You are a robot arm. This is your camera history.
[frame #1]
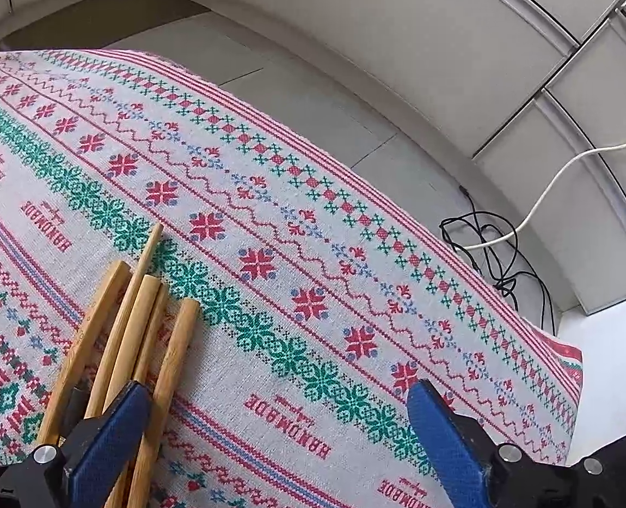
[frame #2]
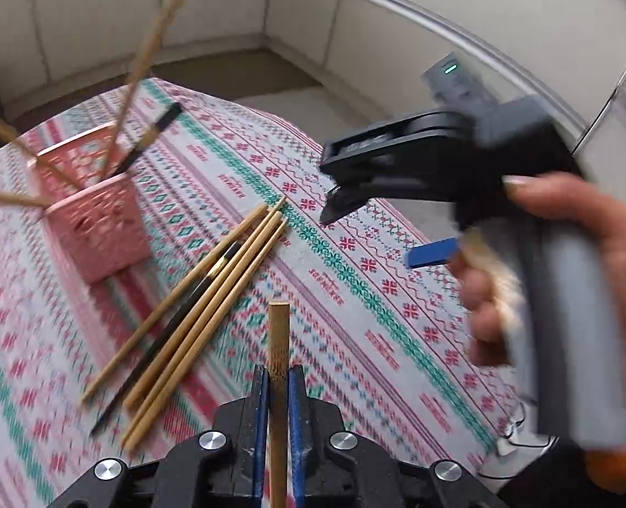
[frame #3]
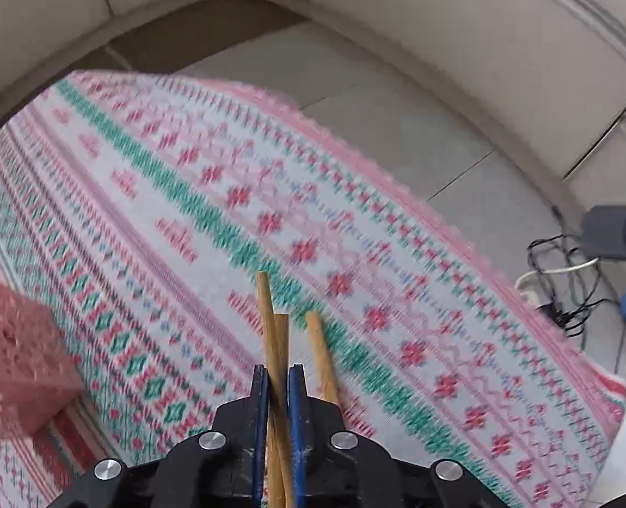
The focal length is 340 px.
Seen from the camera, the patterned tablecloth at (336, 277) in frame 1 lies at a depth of 0.155 metres.
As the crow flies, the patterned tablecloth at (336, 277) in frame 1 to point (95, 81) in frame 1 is 0.201 metres.
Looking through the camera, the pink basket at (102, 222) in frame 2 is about 0.201 metres away.
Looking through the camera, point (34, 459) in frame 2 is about 0.144 metres away.
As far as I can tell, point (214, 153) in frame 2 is 0.360 metres from the camera.
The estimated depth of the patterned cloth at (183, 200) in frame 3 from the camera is 0.210 metres.
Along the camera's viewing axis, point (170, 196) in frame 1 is 0.146 metres out.
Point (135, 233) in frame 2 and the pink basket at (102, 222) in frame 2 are 0.035 metres apart.
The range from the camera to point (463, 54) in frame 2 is 0.586 metres.
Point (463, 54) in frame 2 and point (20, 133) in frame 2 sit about 1.212 metres from each other.
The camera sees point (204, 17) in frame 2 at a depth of 0.925 metres.
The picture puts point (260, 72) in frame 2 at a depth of 1.046 metres.
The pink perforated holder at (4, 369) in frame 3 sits 0.090 metres from the camera.
